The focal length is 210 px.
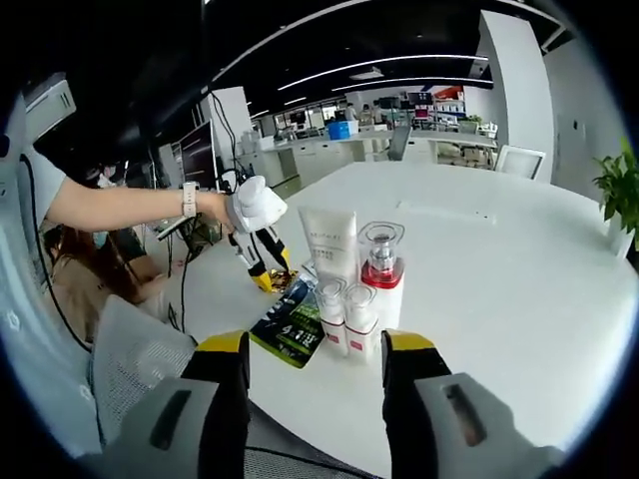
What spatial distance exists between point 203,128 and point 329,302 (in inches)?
26.13

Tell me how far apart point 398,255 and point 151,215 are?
0.451m

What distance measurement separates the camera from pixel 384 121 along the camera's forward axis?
4.671 meters

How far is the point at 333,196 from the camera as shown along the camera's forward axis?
75.1 centimetres

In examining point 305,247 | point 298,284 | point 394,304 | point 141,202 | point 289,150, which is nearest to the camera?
point 394,304

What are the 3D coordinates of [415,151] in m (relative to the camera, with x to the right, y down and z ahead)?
(1.084, -0.971, 1.992)

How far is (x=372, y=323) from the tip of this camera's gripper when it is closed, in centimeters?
7.6

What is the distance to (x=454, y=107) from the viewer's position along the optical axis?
362.1cm

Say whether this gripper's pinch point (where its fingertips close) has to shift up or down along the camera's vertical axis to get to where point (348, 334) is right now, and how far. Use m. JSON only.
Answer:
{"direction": "down", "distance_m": 0.042}

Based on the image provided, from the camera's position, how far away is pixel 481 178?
672 mm

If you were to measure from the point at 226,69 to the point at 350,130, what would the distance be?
104.55 inches

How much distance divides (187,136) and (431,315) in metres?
0.921

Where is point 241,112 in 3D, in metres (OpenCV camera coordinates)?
(-1.584, -2.646, 3.598)

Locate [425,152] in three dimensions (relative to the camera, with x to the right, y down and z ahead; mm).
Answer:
(1207, -970, 1976)

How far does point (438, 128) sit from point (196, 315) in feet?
16.526

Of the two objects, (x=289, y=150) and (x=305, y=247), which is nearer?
(x=305, y=247)

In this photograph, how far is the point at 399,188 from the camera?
0.701 meters

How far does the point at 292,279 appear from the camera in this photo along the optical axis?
0.396 meters

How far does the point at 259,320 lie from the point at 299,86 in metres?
6.010

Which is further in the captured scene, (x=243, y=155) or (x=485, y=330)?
(x=243, y=155)

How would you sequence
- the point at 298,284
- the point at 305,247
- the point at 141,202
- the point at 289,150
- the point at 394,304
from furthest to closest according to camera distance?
1. the point at 289,150
2. the point at 305,247
3. the point at 298,284
4. the point at 141,202
5. the point at 394,304

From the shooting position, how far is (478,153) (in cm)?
268.5

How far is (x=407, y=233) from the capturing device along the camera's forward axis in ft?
1.488

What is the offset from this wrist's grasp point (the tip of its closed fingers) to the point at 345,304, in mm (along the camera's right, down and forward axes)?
(14, 3, 53)

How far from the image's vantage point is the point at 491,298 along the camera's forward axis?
0.789ft

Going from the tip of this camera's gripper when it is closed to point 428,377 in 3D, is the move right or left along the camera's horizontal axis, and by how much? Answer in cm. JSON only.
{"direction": "right", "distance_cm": 3.2}
